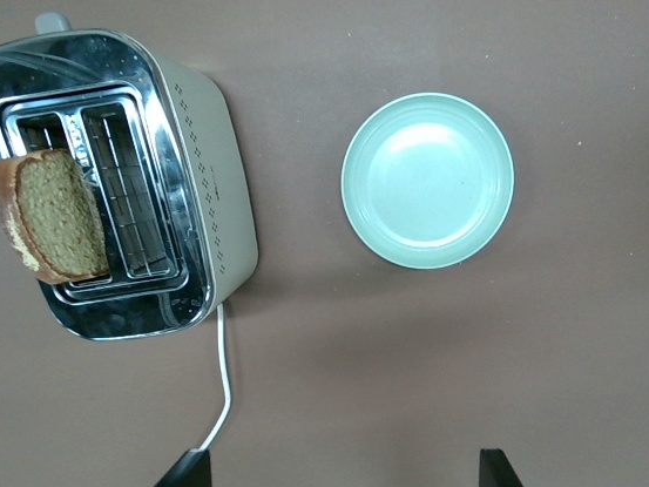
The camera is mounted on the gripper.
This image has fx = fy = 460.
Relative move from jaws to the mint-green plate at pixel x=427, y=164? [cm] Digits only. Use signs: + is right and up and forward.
[7.1, 17.2, 38.7]
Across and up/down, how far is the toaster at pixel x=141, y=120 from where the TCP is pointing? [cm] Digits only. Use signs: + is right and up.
[-17.4, 17.6]
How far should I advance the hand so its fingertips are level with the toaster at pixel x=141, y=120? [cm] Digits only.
20.6
